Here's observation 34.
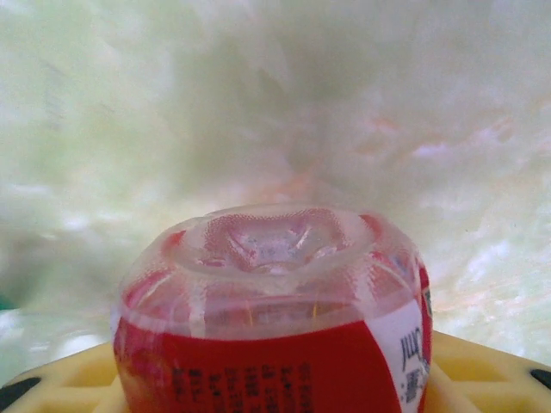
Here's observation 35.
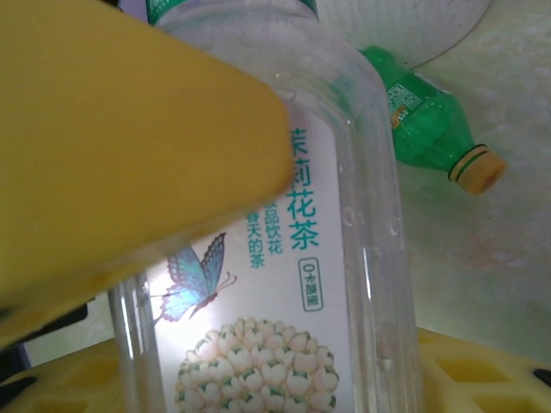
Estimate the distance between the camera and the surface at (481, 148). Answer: 22.4 centimetres.
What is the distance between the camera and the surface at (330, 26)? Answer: 30.0 centimetres.
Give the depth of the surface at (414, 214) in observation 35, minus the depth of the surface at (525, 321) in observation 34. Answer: 11.5 centimetres.
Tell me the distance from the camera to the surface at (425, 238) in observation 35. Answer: 25.4 centimetres.
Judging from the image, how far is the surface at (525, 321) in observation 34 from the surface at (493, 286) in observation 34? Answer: 2.3 centimetres.
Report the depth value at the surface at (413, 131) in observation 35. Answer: 24.0 centimetres.
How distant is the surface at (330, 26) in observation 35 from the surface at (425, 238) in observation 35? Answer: 20.4 centimetres.
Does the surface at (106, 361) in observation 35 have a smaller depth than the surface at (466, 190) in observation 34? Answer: Yes.
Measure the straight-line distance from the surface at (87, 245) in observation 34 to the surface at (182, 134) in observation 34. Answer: 6.9 centimetres.
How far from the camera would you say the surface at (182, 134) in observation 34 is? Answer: 14.6 centimetres.
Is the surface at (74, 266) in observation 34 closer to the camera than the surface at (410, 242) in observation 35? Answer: Yes.
